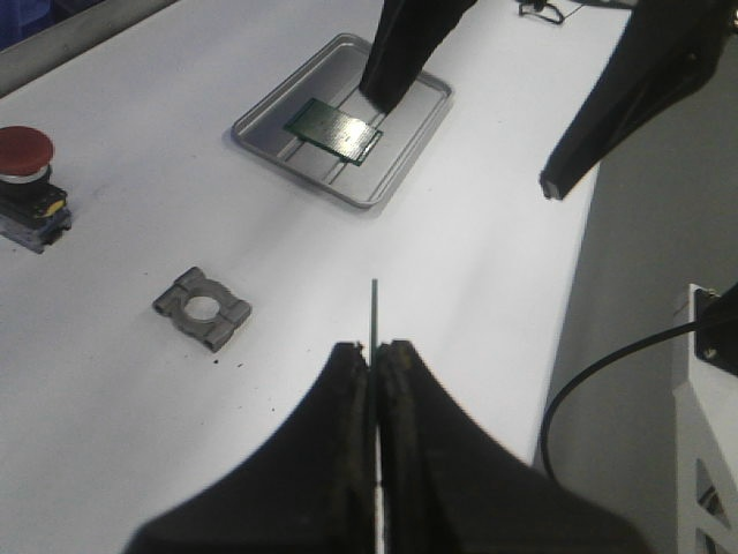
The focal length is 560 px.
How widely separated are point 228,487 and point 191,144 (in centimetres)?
45.4

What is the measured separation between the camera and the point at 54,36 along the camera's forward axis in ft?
1.571

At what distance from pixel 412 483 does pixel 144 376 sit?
1.008 ft

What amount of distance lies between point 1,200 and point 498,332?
1.143 ft

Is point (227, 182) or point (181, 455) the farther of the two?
point (227, 182)

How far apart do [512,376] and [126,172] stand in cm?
33.2

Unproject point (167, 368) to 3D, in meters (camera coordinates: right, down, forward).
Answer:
(-0.125, 0.072, 0.351)

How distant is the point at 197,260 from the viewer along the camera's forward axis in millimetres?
408

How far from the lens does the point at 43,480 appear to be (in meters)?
0.296

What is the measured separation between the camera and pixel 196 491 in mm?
312

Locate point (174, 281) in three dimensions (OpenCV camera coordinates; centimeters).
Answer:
(-13.0, 2.0, 37.9)

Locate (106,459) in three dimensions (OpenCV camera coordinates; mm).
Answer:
(-143, 113, 310)

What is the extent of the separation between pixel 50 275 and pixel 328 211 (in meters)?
0.207

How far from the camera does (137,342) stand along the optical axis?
357 mm

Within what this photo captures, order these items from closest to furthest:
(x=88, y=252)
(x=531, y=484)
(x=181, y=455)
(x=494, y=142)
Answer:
(x=531, y=484)
(x=181, y=455)
(x=88, y=252)
(x=494, y=142)

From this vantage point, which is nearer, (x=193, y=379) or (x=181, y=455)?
(x=181, y=455)

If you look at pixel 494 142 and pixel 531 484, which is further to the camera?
pixel 494 142

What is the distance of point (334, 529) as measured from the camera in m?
0.055

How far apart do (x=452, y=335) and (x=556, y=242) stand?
16.3 centimetres

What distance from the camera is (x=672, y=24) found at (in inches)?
6.56

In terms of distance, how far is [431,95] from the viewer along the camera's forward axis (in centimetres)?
62.3

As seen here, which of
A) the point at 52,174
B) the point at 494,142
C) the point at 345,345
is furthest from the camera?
the point at 494,142

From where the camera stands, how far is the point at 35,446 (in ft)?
1.002
